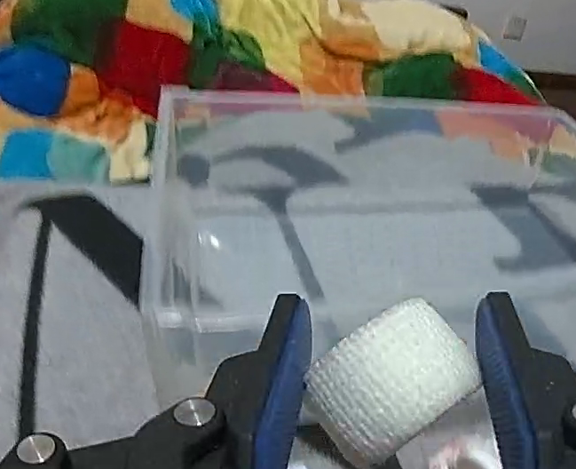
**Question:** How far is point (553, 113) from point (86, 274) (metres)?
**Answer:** Estimated: 0.302 metres.

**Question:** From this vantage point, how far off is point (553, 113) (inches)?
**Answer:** The depth is 12.7 inches.

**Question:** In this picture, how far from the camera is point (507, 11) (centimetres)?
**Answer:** Somewhere near 181.8 centimetres.

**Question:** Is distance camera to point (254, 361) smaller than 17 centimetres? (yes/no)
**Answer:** Yes.

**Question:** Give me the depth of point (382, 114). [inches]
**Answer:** Looks like 11.9 inches.

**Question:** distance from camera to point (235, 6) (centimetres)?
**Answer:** It's roughly 79.5 centimetres from the lens.

